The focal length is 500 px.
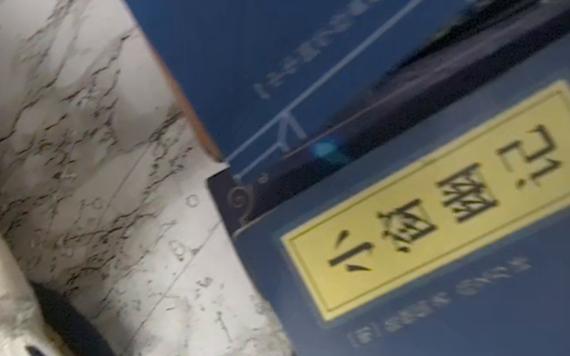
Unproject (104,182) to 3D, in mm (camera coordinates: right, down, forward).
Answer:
(-94, 2, 244)

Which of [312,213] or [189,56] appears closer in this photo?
[189,56]

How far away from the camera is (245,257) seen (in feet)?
0.589

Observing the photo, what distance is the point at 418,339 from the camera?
0.559 ft

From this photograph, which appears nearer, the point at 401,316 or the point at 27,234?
the point at 401,316

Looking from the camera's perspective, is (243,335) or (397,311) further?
(243,335)

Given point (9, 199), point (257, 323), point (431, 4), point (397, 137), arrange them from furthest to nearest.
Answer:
1. point (9, 199)
2. point (257, 323)
3. point (397, 137)
4. point (431, 4)

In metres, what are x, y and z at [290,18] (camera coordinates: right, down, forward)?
(0.000, -0.041, 0.141)

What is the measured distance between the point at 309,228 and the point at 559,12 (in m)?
0.094

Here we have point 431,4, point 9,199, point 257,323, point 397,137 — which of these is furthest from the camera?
point 9,199

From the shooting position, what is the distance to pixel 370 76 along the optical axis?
138 millimetres

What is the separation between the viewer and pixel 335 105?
0.456ft

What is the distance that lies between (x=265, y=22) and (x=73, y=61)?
15.7 centimetres

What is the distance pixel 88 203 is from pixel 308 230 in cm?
12.9

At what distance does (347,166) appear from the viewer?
175mm

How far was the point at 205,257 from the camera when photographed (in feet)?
0.744

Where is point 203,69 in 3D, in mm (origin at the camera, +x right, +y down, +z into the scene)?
(-25, -30, 146)

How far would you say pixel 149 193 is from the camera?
0.237 metres

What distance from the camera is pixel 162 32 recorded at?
0.149 metres

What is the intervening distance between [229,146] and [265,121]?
1.2cm

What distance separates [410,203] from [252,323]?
0.089m

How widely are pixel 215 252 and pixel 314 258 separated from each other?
6.4 centimetres

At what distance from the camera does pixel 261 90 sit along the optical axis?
14.2 centimetres
